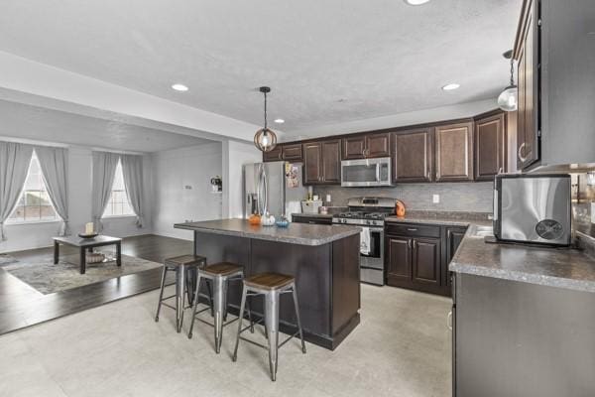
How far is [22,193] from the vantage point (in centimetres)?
651

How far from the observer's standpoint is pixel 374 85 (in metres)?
3.41

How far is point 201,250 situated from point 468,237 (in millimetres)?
2683

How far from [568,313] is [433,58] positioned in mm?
2308

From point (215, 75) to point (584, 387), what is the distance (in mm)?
3483

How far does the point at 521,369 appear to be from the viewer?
4.44 ft

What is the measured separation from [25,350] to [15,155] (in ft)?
19.3

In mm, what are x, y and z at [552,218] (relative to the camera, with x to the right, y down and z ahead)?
(1544, 123, 1768)

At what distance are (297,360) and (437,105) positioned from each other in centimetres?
380

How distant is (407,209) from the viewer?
4547 mm

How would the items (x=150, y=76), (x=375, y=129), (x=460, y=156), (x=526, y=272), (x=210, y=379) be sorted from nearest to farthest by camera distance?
(x=526, y=272), (x=210, y=379), (x=150, y=76), (x=460, y=156), (x=375, y=129)

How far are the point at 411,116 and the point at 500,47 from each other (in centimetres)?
203

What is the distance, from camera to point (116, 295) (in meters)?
3.66

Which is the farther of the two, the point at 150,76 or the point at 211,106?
the point at 211,106

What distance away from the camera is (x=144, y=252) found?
6230 millimetres

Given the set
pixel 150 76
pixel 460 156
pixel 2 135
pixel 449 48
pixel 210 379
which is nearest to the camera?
pixel 210 379

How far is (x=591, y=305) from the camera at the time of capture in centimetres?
121

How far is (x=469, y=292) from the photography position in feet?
4.78

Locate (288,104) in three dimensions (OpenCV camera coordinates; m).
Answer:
(-0.13, -1.32, 4.12)

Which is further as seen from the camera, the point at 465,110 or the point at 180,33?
the point at 465,110

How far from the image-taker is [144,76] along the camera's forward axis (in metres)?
3.08

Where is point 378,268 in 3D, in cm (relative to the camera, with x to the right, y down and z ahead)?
(111, 96, 402)

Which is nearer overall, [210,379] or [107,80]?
[210,379]
